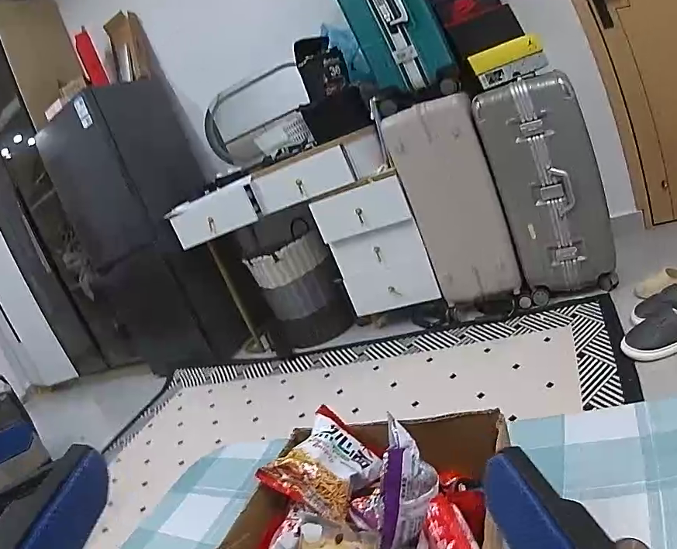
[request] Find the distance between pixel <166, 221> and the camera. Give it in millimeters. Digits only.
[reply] 2272
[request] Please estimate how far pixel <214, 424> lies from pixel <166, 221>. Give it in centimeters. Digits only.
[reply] 103.8
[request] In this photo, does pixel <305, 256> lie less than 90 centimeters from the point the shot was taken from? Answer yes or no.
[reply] no
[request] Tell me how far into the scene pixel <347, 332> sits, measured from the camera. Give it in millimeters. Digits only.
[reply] 2229
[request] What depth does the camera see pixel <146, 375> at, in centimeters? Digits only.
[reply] 277.0
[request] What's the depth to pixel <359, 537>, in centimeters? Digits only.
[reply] 34.1
